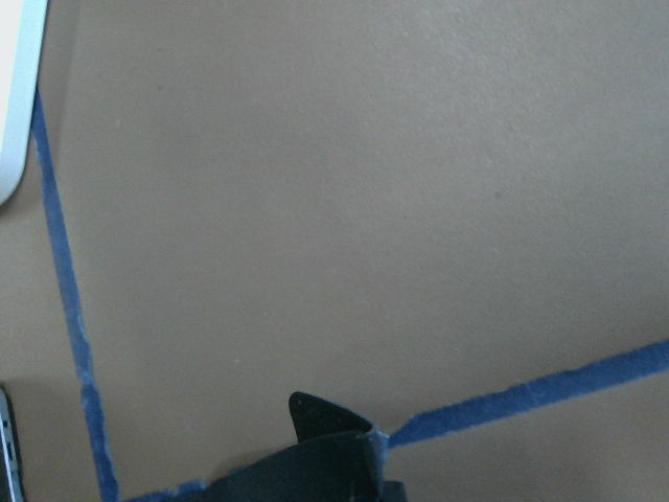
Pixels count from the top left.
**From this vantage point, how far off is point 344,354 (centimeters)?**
20.1

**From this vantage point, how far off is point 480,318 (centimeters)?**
18.9

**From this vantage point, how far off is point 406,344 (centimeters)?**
19.5

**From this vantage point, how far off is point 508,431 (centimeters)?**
18.0

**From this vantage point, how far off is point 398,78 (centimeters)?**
21.4

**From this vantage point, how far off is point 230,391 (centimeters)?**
21.1

